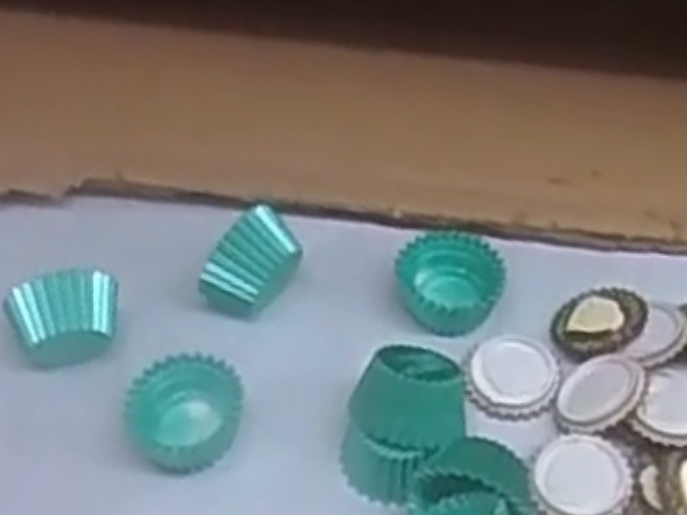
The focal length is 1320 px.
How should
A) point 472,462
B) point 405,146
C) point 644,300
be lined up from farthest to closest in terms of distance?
1. point 405,146
2. point 644,300
3. point 472,462

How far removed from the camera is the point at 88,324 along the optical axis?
389 mm

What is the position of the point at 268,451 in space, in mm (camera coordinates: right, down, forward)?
(-21, 56, 381)

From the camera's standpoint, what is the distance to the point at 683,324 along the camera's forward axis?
0.390m

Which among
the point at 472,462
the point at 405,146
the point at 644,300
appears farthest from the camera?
the point at 405,146

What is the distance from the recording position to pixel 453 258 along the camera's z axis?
409 mm

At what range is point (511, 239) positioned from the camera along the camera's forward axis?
1.389ft

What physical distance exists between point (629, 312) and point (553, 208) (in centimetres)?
5.0

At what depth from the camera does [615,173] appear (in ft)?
1.420

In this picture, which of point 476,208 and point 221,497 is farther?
point 476,208

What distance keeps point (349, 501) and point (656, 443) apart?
0.086m

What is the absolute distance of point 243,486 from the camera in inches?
14.70

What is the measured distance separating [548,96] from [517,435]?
0.140m

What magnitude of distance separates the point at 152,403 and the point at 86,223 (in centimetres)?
8.5

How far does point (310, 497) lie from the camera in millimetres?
370

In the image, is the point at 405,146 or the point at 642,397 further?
the point at 405,146

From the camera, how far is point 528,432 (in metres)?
0.379

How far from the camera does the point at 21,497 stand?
37.1cm

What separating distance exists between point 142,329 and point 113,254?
3.3 centimetres

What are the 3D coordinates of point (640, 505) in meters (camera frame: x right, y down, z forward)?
(0.080, 0.067, 0.355)

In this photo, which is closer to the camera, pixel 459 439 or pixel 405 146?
pixel 459 439

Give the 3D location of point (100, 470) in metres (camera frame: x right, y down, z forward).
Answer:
(-0.068, 0.060, 0.376)
